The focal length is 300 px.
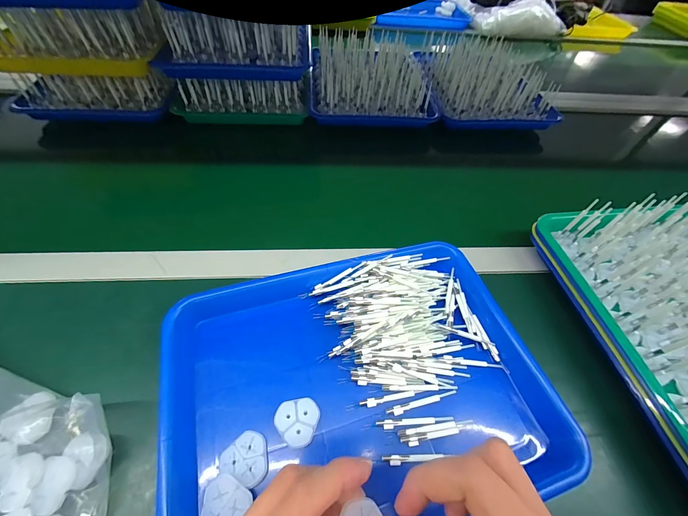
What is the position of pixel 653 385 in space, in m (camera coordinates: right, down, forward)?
(0.271, 0.112, 0.258)

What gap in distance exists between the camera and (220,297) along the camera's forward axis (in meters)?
0.308

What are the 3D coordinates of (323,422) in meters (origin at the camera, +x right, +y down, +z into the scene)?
(-0.018, 0.145, 0.260)

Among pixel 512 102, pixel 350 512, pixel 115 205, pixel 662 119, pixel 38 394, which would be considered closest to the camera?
pixel 350 512

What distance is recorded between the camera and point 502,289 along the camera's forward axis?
0.405 metres

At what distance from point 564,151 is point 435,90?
3.539 ft

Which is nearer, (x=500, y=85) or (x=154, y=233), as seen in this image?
(x=500, y=85)

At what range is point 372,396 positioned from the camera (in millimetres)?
272

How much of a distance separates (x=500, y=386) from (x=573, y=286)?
14.3cm

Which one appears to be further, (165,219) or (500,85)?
(165,219)

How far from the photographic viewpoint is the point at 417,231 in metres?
0.857

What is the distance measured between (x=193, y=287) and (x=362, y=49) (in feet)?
1.996

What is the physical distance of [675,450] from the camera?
0.244 m

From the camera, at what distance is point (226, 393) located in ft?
0.886

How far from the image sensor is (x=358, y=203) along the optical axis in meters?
0.858

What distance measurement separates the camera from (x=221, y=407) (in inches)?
10.38

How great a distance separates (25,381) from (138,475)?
136 millimetres

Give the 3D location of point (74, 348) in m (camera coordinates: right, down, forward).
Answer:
(-0.261, 0.088, 0.285)

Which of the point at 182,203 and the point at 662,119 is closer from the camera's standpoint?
the point at 182,203

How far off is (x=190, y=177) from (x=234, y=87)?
30.9 cm

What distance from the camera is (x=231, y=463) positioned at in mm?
235

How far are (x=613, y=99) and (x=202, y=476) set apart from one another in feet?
4.797

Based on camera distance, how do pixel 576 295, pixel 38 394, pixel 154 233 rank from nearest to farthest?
pixel 38 394 → pixel 576 295 → pixel 154 233
